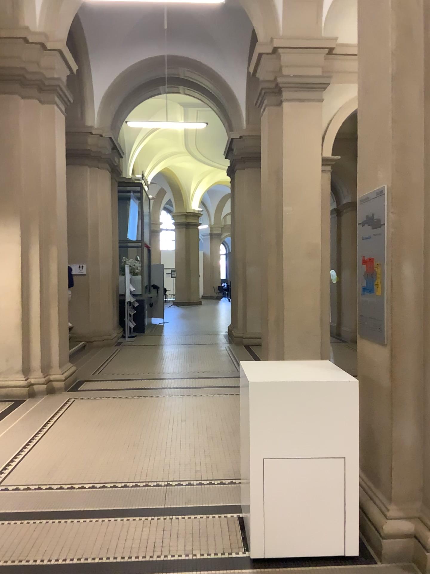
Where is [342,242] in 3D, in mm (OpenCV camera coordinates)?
(887, -266, 3287)

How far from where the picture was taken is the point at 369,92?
9.65 ft

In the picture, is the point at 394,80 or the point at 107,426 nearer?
the point at 394,80

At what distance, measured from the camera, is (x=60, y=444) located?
4.32m

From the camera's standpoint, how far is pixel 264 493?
2594 millimetres

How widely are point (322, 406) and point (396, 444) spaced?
50 cm

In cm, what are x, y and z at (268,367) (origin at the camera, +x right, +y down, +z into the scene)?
(32, 50, 276)

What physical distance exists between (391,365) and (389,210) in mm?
868

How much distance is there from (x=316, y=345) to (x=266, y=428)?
815 mm

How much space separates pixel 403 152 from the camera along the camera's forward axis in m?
2.61

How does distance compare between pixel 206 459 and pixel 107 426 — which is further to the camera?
pixel 107 426

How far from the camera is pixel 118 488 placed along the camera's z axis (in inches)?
138

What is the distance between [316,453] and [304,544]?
511 mm

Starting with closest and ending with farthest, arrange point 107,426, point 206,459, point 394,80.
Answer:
point 394,80
point 206,459
point 107,426

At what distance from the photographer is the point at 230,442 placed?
436cm

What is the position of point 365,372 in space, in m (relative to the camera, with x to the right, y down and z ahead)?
(0.97, 0.59, 3.06)

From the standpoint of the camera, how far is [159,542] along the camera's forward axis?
279cm

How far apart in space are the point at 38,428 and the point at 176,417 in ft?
4.50

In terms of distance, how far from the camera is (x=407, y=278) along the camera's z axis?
2.56m

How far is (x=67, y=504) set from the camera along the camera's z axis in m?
3.26

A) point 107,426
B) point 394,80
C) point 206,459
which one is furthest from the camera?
point 107,426

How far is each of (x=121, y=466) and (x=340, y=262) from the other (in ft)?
7.83
